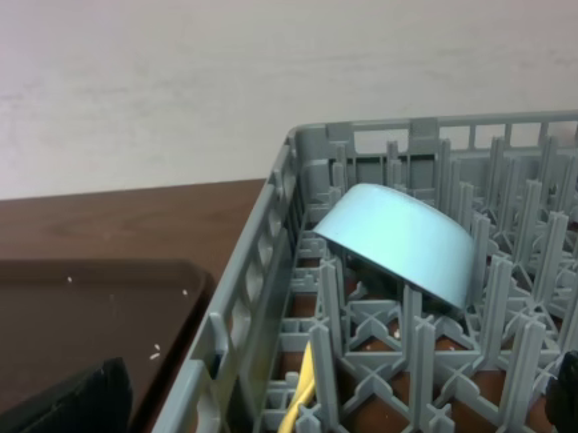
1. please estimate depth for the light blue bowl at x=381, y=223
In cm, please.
26.3
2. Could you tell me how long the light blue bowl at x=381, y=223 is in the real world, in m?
0.098
